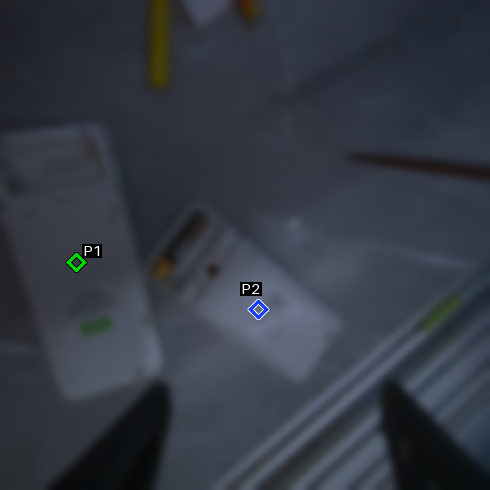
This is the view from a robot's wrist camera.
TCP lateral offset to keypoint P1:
Left: 106 mm.
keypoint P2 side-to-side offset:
Left: 10 mm.
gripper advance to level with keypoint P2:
76 mm.
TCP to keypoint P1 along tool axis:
66 mm.
